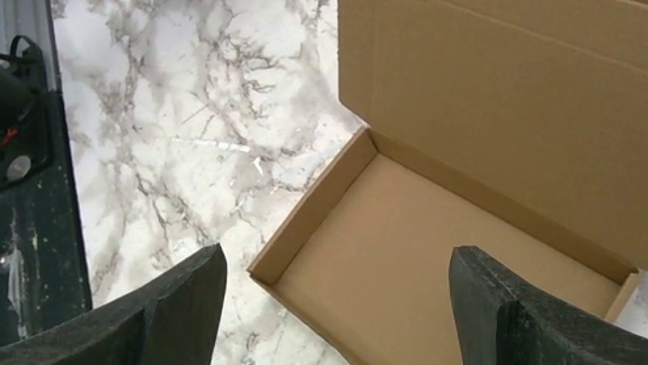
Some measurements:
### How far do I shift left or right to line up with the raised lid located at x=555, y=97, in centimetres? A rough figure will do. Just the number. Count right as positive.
+11

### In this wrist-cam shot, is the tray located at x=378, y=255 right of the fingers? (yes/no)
yes

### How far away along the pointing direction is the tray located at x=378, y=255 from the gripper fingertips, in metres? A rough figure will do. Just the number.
0.11

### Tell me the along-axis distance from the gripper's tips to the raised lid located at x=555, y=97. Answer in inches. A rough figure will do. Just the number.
5

